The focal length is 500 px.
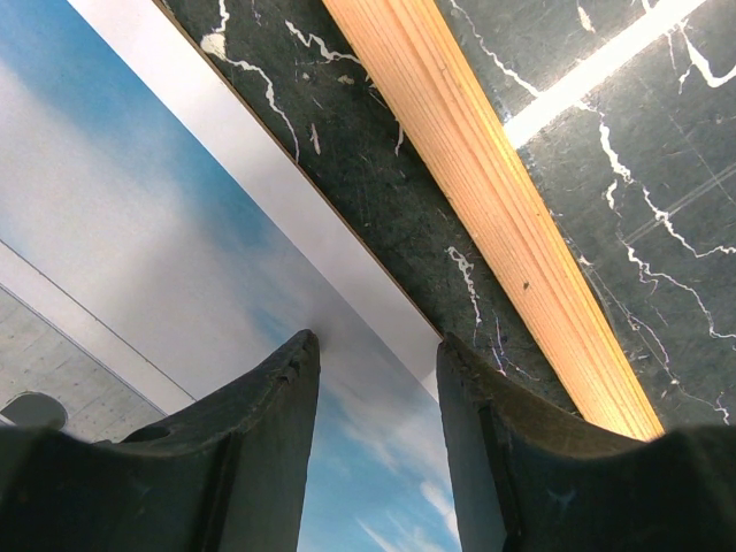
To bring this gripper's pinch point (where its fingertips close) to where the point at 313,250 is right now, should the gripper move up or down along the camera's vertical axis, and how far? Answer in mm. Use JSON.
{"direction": "up", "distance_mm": 26}

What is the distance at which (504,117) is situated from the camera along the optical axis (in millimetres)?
125

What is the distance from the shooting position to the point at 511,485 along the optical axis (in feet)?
0.20

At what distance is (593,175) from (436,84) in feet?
0.16

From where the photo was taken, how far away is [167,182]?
13.0 cm

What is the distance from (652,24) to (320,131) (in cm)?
8.4

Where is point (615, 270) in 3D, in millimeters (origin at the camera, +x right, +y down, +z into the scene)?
(73, -2, 143)

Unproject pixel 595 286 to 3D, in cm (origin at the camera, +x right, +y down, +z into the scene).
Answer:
(6.8, 0.3, 14.5)

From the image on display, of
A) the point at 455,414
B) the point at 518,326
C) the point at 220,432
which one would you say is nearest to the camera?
the point at 220,432

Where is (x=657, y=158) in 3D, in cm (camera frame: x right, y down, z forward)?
(7.7, -3.1, 12.9)

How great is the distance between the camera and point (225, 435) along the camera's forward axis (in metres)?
0.07

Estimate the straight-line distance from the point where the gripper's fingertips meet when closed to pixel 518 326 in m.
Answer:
0.04

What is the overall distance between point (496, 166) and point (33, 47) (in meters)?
0.11

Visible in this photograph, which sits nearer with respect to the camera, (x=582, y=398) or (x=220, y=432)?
(x=220, y=432)

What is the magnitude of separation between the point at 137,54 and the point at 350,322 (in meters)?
0.09

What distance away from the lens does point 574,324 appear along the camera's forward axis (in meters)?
0.15

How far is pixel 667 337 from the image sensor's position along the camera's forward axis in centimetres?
15.3

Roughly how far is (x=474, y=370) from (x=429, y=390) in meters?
0.06

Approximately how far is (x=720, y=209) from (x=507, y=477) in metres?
0.12

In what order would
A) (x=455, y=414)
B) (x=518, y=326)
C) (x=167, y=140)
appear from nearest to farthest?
(x=455, y=414) < (x=167, y=140) < (x=518, y=326)

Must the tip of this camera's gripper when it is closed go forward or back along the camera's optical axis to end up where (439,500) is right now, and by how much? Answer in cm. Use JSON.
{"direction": "forward", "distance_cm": 3.1}

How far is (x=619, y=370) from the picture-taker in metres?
0.15

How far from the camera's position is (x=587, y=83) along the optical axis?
0.398 ft

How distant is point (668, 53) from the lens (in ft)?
0.39

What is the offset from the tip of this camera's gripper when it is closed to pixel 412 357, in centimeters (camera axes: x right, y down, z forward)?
(1.1, 0.6, 0.5)

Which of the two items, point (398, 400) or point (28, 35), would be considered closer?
point (28, 35)

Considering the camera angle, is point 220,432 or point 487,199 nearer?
point 220,432
